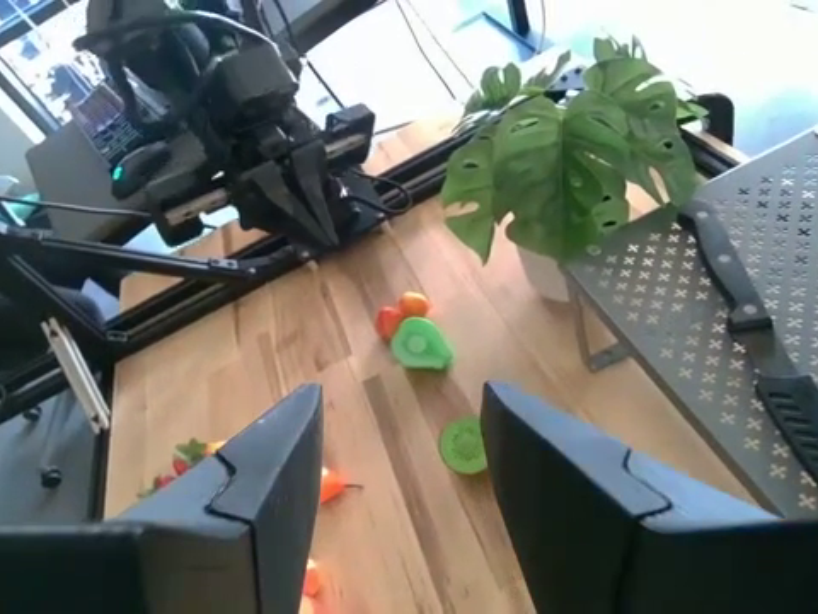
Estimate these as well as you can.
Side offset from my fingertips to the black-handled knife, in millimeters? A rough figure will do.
For the black-handled knife: 203 millimetres to the right.
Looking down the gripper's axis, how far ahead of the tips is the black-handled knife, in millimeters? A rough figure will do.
Still 144 millimetres.
